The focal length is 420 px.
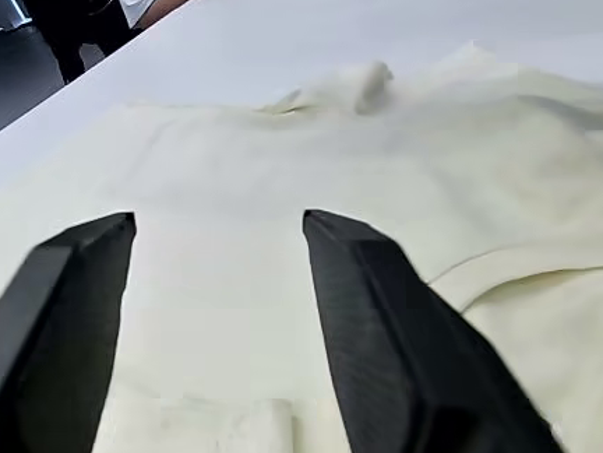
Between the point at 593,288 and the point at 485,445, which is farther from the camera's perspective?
the point at 593,288

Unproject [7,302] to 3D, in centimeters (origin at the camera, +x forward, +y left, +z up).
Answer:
(5.9, 4.4, -1.1)

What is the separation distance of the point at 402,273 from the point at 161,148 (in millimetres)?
354

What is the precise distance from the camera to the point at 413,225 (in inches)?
9.01

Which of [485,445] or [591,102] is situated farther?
[591,102]

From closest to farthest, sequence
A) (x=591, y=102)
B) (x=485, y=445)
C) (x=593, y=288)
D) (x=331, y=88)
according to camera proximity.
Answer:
(x=485, y=445) → (x=593, y=288) → (x=591, y=102) → (x=331, y=88)

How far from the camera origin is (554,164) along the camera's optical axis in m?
0.237

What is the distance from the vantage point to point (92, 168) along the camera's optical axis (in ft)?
1.280

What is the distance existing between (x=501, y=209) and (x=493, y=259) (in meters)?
0.039

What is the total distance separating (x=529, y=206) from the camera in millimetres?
218

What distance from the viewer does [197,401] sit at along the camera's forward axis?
174mm

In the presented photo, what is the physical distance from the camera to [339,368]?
8.3 cm

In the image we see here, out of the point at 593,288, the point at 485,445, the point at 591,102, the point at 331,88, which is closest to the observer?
the point at 485,445

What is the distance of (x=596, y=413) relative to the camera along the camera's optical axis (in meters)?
0.137

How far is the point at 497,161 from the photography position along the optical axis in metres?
0.251

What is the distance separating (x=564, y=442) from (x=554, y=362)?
0.026 m

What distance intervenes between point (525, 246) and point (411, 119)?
0.465 ft

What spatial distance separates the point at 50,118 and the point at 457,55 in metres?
0.514

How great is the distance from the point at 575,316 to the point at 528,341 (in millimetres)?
19

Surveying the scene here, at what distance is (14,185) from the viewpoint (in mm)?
412

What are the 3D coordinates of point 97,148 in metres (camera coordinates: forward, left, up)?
(0.419, 0.214, 0.081)

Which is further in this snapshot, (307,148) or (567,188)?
(307,148)

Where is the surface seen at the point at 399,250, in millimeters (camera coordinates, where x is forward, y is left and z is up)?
(75, -17, -4)
